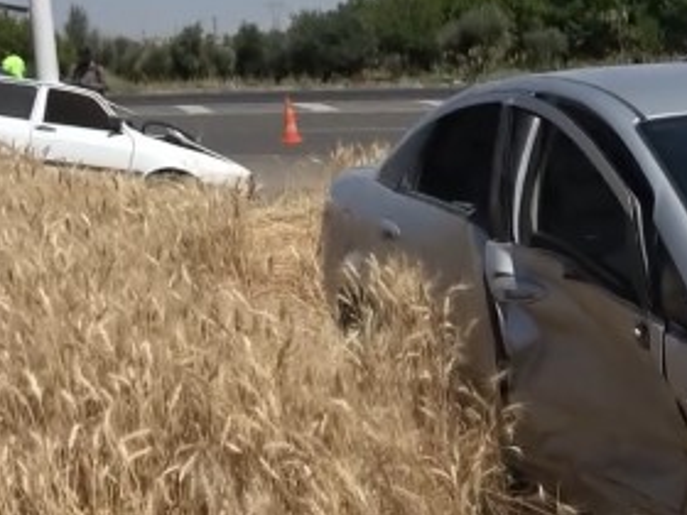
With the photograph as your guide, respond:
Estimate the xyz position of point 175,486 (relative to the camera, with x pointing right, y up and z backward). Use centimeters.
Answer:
(-42, -59, -360)

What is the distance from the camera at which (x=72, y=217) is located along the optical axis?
878 centimetres

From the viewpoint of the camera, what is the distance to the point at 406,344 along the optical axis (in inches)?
171

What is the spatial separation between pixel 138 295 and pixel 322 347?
4.28 ft

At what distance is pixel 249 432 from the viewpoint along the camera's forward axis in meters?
3.71

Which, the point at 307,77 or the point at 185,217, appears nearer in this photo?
the point at 185,217

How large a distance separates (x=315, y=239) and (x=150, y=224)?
1984mm

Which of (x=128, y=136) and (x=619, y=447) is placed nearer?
(x=619, y=447)

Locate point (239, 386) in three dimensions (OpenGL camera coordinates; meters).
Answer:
(-0.29, -0.36, -3.94)

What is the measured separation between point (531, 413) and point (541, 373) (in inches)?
5.4

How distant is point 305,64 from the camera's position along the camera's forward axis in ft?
205

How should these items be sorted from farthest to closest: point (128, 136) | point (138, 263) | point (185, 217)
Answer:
point (128, 136)
point (185, 217)
point (138, 263)

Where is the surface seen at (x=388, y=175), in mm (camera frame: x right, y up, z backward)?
(195, 349, -5854)

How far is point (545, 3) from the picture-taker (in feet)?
212

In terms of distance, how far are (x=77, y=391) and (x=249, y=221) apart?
18.9ft

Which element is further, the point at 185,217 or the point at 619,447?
the point at 185,217

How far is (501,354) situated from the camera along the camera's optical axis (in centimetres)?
449

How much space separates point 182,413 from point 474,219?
57.1 inches

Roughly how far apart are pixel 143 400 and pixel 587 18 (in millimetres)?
61129

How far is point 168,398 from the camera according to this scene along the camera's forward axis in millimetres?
3956

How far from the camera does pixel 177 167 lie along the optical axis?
17.2 metres

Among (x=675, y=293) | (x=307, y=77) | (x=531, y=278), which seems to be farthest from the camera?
(x=307, y=77)

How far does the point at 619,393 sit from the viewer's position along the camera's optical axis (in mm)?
3850
